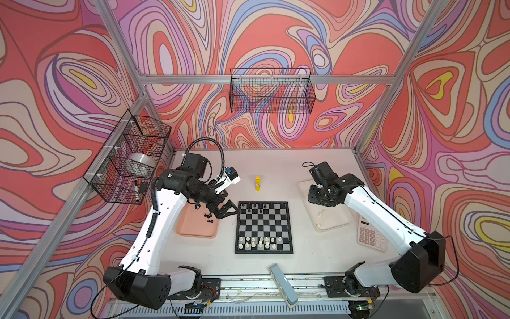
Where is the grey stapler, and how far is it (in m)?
(287, 291), 0.695 m
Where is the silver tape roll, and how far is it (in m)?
(142, 158), 0.749 m
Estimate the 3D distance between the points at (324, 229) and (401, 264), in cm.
44.8
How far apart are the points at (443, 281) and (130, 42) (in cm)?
152.1
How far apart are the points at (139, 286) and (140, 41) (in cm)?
90.4
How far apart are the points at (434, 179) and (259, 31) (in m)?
0.895
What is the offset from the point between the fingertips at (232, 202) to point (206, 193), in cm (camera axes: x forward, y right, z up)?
-11.2, -6.3, 4.9
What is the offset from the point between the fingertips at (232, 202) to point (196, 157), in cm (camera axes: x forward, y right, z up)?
-13.7, -8.7, 15.4
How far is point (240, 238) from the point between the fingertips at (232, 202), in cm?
23.4
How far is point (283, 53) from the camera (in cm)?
87.5
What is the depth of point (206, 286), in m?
0.745
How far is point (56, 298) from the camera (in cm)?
53.5
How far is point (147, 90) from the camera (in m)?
0.953
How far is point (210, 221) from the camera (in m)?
0.922
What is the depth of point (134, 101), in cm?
89.9
